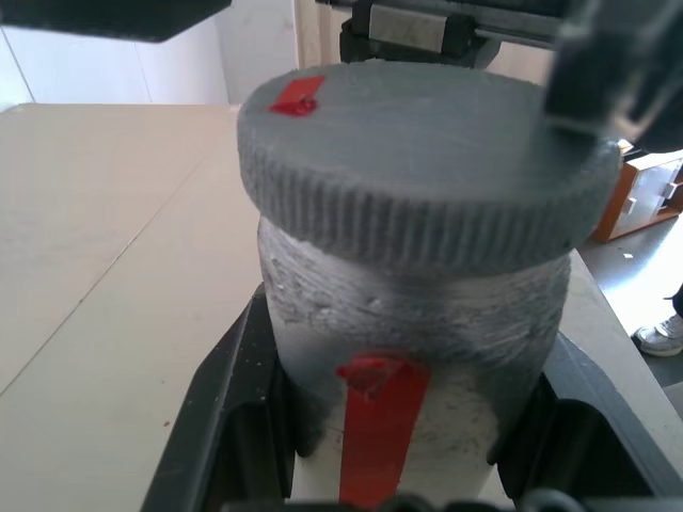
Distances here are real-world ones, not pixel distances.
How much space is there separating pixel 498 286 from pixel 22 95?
895mm

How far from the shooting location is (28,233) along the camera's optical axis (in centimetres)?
37.2

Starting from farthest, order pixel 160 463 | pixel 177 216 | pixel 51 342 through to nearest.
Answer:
pixel 177 216 → pixel 51 342 → pixel 160 463

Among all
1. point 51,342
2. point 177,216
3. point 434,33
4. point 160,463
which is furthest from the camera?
point 177,216

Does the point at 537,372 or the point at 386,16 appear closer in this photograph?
the point at 537,372

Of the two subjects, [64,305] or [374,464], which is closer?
[374,464]

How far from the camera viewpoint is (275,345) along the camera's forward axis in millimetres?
67

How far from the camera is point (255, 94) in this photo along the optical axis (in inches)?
2.46

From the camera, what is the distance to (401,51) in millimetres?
90

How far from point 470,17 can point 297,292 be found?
0.065 meters

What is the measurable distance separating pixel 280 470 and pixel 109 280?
30.3 cm

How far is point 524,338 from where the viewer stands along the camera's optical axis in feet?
0.186

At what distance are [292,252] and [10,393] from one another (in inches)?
10.78

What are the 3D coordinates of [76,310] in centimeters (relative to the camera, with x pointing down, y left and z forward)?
(3.8, 18.6, 29.2)

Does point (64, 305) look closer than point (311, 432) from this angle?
No

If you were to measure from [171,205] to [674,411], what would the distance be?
0.409 m

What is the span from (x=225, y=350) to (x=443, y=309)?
3.6 cm

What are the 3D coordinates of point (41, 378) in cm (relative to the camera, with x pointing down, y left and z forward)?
(7.2, 17.9, 24.8)

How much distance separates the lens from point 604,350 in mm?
252

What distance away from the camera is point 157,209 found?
1.309ft

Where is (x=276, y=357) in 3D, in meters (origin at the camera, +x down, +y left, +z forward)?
(0.016, 0.010, 0.066)

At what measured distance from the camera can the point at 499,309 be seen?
5.4 cm

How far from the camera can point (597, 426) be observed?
5.9 centimetres
